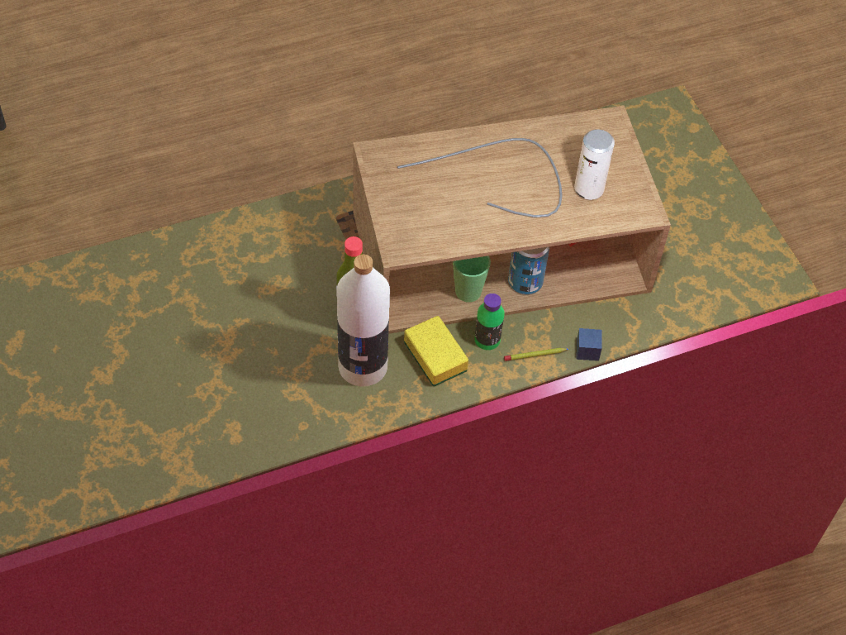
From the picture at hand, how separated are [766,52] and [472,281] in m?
1.698

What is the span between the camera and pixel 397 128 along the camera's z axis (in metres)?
3.727

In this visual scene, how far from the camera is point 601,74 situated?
386.0cm

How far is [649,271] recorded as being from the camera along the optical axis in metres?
2.671

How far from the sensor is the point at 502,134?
8.695 feet

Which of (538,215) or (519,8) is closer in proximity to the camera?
(538,215)

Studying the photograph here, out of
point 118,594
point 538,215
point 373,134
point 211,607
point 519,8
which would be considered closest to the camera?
point 118,594

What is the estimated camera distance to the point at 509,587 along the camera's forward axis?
101.89 inches

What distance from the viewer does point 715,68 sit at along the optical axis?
3889 mm

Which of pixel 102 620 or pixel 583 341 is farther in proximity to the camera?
pixel 583 341

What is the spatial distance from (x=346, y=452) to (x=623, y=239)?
981 millimetres

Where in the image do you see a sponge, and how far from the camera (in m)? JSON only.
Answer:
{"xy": [435, 350], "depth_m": 2.578}

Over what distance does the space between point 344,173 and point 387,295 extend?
128.6cm

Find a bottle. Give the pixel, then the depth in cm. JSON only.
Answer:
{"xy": [489, 322], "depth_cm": 255.7}

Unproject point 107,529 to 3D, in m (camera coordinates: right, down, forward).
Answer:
(-0.414, 0.278, 1.908)

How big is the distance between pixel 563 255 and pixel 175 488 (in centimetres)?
84.5

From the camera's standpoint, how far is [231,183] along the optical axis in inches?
141.89

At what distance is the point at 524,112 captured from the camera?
3.773m

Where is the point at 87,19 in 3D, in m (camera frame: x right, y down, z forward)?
(-0.900, -0.800, 3.907)
